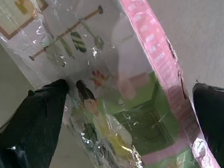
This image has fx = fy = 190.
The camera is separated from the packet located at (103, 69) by 0.081 meters.
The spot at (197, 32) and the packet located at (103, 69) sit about 0.072 meters from each other.
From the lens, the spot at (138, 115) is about 0.085 meters away.
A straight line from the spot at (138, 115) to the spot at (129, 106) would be 0.006 meters long.
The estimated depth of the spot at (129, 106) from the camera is 0.083 meters.
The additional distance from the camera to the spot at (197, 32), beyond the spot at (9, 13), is 0.032 meters.
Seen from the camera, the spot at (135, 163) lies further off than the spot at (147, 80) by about 0.025 meters.
